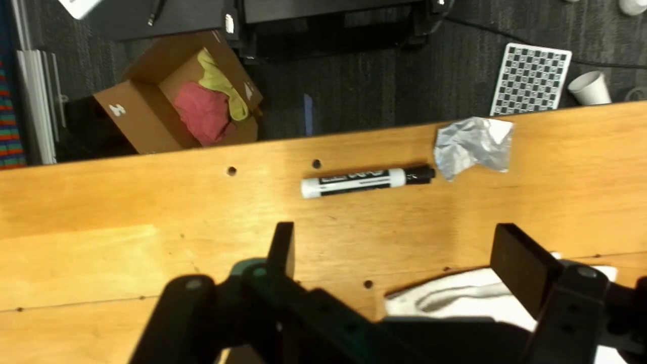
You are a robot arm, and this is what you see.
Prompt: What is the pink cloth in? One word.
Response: Box

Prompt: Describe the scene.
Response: A black gripper is over a light wooden surface holding a marker, a crumpled silvery piece and a white cloth. Beyond the edge, on a dark floor, are an open cardboard box with pink and yellow cloths, a checkered board and a white cup.

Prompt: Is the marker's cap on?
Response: Yes, its black cap is on.

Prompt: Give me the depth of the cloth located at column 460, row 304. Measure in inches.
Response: approx. 14.3in

